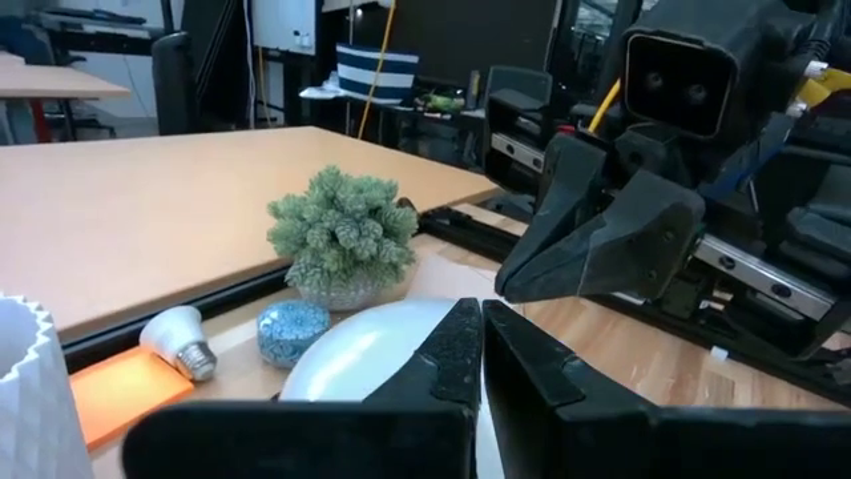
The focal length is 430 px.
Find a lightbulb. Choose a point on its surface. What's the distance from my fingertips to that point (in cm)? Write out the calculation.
Where the fingertips would meet: at (469, 319), depth ≈ 11.0 cm
Lightbulb: at (173, 333), depth ≈ 34.3 cm
Ahead = object depth − fingertip depth = 34.3 − 11.0 = 23.3 cm
Right of the fingertips ≈ -21.6 cm
Down from the fingertips ≈ 5.3 cm
Straight-line distance = √(ahead² + right² + down²) = √(23.3² + (-21.6)² + 5.3²) = 32.2 cm
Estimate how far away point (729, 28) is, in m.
0.155
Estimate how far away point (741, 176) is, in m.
0.204
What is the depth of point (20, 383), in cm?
18.0
